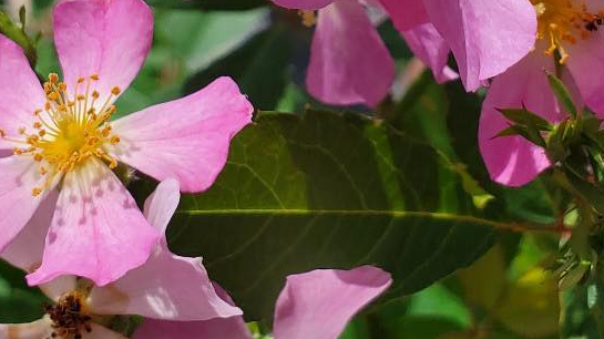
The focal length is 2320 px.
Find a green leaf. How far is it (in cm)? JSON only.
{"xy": [329, 206], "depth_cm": 36.7}
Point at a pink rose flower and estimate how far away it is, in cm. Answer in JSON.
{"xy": [58, 149], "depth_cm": 35.2}
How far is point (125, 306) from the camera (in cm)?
35.0
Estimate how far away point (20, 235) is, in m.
0.355
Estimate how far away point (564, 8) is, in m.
0.356
